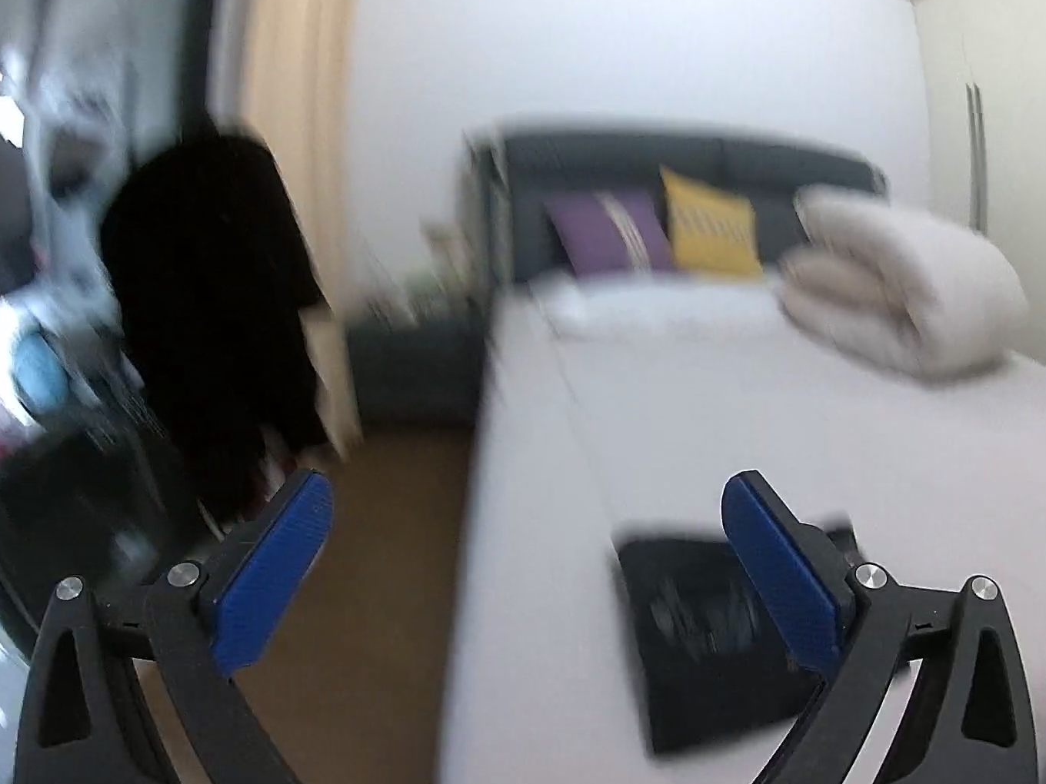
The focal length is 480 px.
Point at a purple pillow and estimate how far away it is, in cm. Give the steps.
Pixel: (611, 232)
Opposite edges: (559, 235), (662, 228)
Apparent size = √((662 − 559)² + (235 − 228)²) = 103 px
True size ≈ 35.9 cm
Distance from the camera = focal length × true size / apparent size = 480 × 35.9 / 103 = 167.3 cm
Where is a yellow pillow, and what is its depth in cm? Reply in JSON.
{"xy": [709, 222], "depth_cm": 159.6}
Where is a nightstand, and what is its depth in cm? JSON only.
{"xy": [414, 374], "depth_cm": 160.9}
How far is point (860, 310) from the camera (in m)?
1.084
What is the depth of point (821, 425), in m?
0.707
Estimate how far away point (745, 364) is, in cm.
104.1
